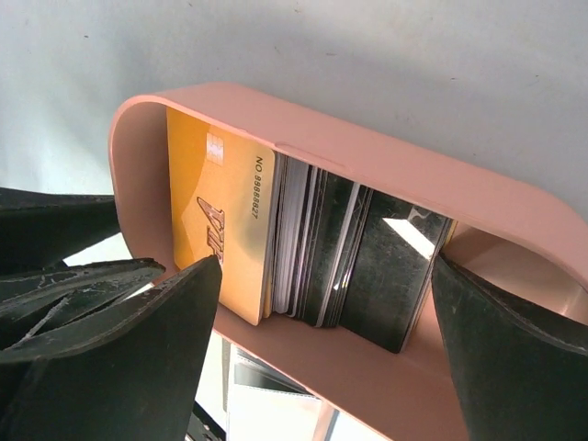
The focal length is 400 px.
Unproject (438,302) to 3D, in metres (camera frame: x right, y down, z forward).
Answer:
(0.052, 0.029, 0.137)

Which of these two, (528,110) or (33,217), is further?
(33,217)

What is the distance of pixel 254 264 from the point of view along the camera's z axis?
161 millimetres

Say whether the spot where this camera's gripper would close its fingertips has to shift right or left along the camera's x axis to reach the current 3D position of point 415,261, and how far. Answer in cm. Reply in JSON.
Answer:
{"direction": "right", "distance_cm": 3.4}

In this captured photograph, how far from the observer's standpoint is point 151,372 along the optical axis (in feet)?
0.31

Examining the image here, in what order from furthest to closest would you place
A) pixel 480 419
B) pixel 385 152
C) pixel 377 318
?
pixel 377 318
pixel 385 152
pixel 480 419

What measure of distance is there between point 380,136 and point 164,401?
10.5 cm

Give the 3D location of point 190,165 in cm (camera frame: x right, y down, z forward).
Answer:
(-4.1, -2.2, 16.1)

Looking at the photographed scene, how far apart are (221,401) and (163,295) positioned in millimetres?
236

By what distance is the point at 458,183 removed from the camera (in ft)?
0.37

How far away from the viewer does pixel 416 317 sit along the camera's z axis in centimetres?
15.7

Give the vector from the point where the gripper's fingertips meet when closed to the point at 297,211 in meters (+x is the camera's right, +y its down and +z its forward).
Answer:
(-0.011, -0.020, 0.000)

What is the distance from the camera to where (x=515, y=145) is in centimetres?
12.0

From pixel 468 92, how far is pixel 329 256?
7.8cm

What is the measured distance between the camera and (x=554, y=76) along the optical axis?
10.7 centimetres

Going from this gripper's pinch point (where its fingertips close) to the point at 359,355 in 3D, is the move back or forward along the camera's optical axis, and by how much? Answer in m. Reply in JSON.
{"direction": "forward", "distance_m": 0.024}

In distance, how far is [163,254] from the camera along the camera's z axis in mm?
202

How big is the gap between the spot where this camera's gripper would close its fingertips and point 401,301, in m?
0.04

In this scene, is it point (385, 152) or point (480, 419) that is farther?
point (385, 152)

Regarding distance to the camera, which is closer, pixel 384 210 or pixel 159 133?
pixel 384 210

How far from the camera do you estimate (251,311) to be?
0.576 feet

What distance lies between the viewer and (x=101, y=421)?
75 mm

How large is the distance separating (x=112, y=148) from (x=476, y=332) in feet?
0.49

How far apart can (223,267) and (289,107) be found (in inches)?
2.89

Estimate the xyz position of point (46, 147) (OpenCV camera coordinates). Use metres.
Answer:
(-0.171, -0.051, 0.289)

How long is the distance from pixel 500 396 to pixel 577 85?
8.7cm

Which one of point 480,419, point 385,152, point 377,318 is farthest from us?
point 377,318
